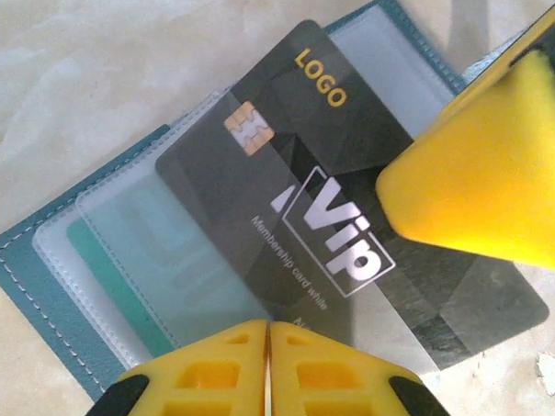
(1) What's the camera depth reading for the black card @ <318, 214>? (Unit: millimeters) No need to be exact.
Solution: 90
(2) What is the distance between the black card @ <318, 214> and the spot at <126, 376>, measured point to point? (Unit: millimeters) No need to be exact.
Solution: 54
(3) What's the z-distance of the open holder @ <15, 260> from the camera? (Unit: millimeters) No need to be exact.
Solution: 89
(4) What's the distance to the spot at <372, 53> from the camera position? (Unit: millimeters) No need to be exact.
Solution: 133
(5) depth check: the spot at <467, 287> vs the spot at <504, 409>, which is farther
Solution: spot at <504, 409>
